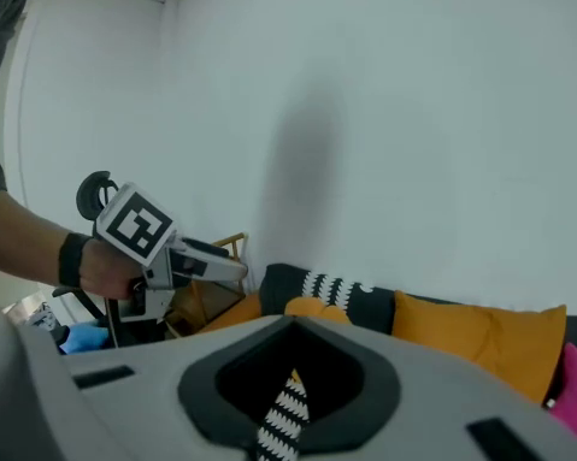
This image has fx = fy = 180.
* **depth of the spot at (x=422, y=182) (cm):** 40.3
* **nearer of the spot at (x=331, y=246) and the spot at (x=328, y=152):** spot at (x=328, y=152)
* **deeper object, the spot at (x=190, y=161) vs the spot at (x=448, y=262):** spot at (x=190, y=161)
